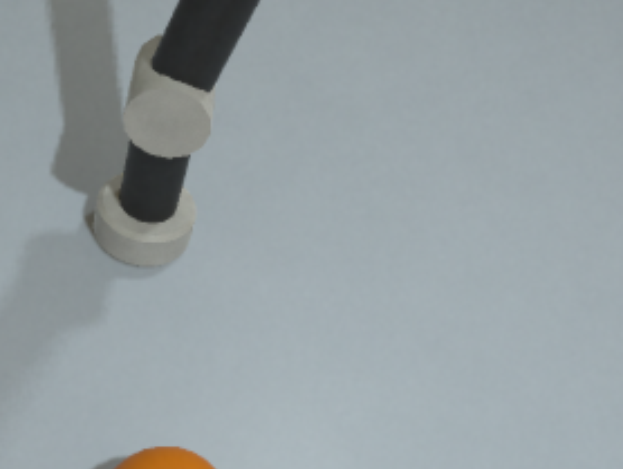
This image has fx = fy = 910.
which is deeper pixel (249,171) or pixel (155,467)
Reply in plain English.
My answer is pixel (249,171).
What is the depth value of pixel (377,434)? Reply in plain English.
Estimated at 65.5 centimetres.
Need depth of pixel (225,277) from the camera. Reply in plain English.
It's 71.5 centimetres away.
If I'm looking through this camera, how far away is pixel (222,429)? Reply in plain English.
The camera is 62.0 centimetres from pixel (222,429).
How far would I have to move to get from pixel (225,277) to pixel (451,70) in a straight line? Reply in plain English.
43.3 centimetres or so.
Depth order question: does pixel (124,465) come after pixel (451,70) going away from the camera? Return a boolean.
False
